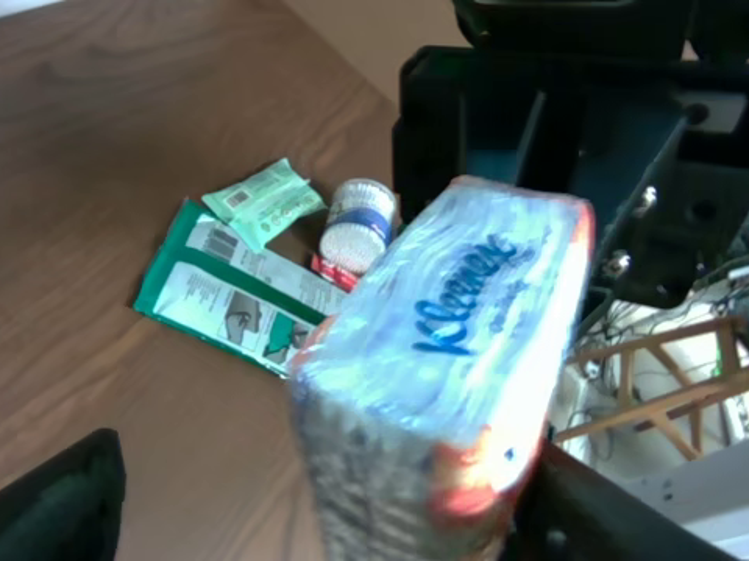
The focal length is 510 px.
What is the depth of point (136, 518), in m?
0.38
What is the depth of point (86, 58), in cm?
56.3
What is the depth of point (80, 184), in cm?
48.5
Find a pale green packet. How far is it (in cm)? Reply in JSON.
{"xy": [259, 204], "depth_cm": 55.6}
